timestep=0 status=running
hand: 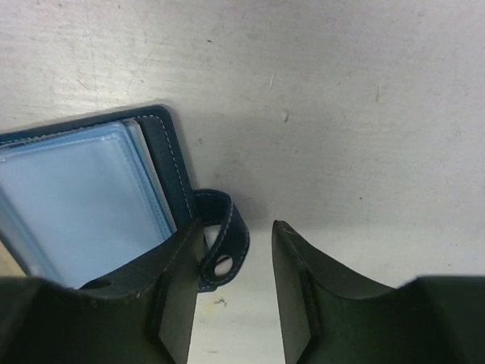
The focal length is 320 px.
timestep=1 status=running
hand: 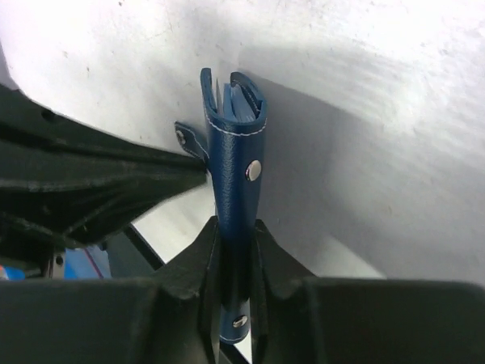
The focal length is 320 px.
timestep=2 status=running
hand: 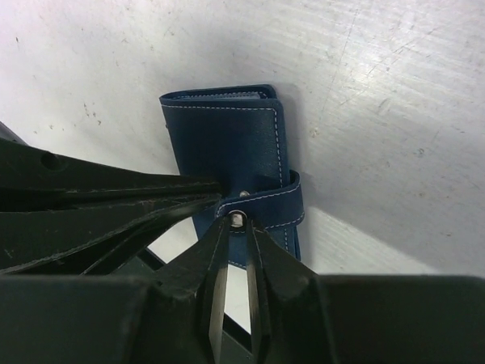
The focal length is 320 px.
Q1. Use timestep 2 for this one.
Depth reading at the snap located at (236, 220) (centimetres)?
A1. 15.2 cm.

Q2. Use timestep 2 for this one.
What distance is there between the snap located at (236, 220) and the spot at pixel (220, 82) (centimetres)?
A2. 7.0 cm.

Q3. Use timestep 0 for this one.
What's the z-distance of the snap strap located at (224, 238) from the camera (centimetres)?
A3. 14.0 cm.

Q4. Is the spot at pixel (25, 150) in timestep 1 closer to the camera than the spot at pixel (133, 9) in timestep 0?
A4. No.

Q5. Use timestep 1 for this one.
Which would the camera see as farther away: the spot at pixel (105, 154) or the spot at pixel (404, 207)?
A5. The spot at pixel (105, 154).

